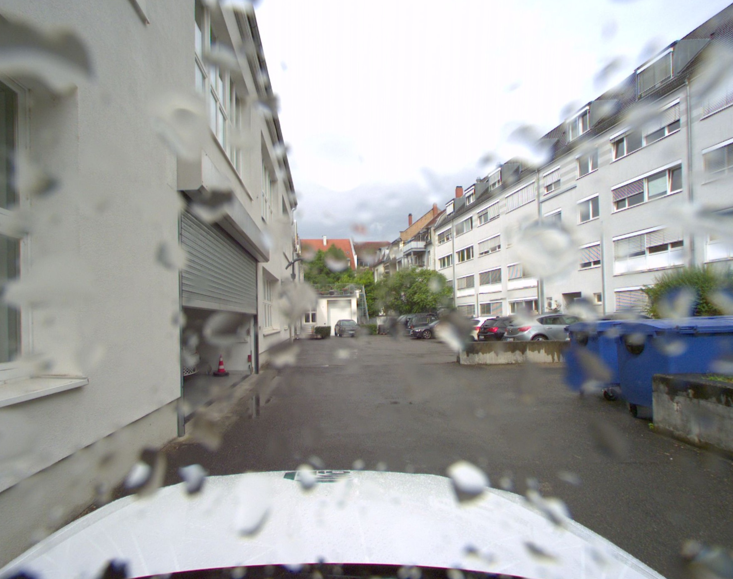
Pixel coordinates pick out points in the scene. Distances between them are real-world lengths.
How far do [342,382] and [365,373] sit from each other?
4.87 ft

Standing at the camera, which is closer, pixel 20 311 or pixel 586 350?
pixel 20 311

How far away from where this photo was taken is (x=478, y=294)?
43.6 metres

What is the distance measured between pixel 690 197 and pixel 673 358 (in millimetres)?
21722

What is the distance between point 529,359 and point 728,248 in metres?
15.0

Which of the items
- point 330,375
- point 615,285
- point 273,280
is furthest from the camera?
point 615,285

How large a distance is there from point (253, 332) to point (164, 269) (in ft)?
22.5

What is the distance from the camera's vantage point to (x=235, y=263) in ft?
28.6

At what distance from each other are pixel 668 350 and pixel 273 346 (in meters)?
11.9

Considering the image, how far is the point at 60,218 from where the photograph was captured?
2.96 m

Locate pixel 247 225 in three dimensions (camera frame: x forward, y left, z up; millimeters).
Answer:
(8288, 2529, 1308)

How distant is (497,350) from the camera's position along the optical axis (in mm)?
12441

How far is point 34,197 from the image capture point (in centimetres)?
287

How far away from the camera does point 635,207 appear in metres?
25.9

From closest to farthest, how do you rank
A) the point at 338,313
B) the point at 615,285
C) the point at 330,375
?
the point at 330,375, the point at 615,285, the point at 338,313

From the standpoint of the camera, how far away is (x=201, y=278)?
20.1 ft

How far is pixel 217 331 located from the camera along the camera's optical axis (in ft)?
36.2

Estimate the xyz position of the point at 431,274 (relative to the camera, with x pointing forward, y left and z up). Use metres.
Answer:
(49.59, -7.21, 1.68)

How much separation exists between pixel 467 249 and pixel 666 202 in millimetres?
23030

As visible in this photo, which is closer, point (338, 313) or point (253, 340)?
point (253, 340)

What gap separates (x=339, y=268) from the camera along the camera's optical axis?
73.0 meters

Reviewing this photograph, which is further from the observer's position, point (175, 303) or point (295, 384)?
point (295, 384)

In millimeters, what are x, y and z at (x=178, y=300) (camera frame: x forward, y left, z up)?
(4993, 2467, -134)
